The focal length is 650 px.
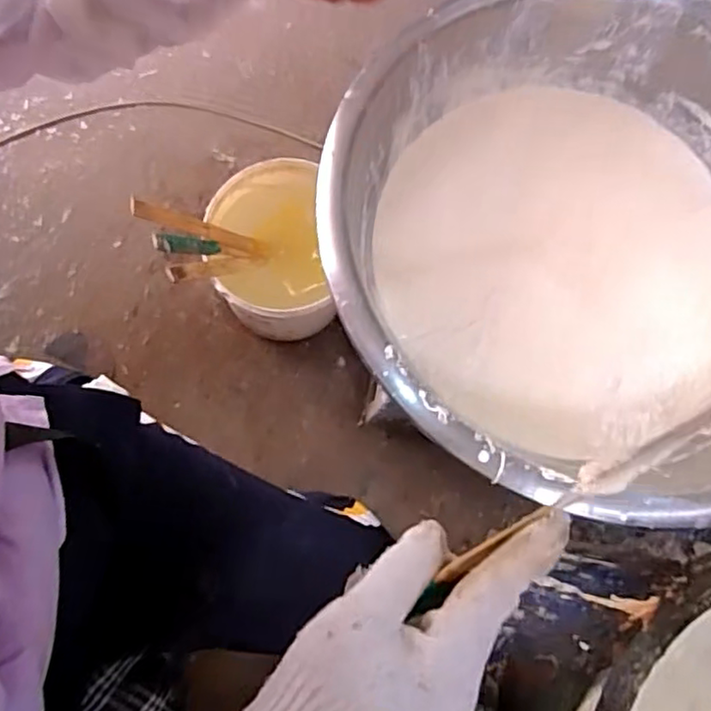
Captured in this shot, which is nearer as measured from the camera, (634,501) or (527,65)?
(634,501)

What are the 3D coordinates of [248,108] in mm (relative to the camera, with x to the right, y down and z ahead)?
(-224, -516, 1278)

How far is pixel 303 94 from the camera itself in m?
1.28

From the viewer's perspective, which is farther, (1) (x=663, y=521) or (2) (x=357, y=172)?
(2) (x=357, y=172)

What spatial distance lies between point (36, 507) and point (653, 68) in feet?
2.78

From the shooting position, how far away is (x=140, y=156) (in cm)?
124.9

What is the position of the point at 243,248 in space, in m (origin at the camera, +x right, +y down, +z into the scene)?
(-0.184, -0.179, 1.020)

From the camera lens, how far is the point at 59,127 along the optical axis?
4.143 feet

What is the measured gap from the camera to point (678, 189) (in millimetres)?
832

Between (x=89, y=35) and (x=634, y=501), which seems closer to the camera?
(x=89, y=35)

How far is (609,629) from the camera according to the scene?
0.61 meters

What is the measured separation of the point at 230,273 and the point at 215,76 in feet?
1.85

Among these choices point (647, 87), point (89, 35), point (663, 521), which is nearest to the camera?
point (89, 35)

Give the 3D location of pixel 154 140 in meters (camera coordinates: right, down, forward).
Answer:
(-0.412, -0.445, 1.257)

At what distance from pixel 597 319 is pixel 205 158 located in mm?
823

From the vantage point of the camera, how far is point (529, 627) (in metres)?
0.74

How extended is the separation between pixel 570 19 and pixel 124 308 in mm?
866

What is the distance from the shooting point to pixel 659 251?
0.82 m

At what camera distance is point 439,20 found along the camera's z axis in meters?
0.70

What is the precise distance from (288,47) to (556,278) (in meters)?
0.85

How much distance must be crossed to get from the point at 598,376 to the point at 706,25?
0.43 metres

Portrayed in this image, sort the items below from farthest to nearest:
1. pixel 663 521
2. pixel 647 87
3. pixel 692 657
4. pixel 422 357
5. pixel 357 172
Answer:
pixel 647 87 → pixel 422 357 → pixel 357 172 → pixel 663 521 → pixel 692 657

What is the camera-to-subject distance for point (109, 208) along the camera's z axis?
1.21m
